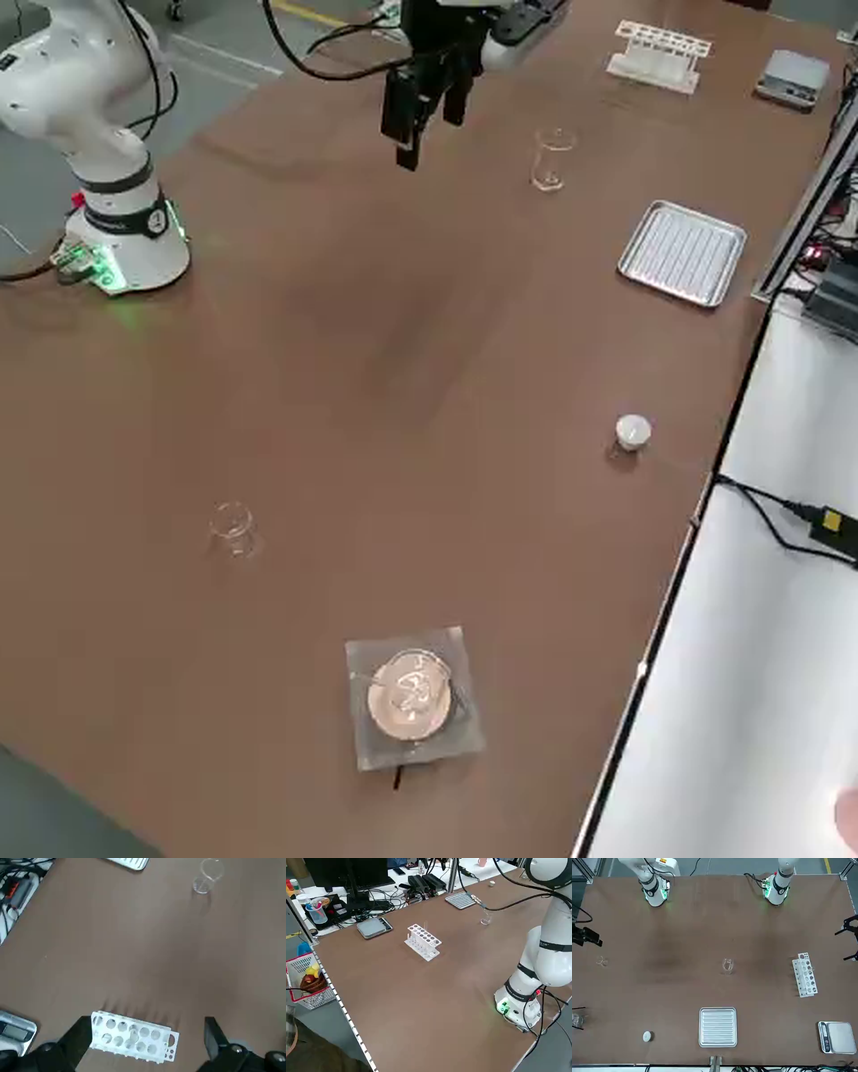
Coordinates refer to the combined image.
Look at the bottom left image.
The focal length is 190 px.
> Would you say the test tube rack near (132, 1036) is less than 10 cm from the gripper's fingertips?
no
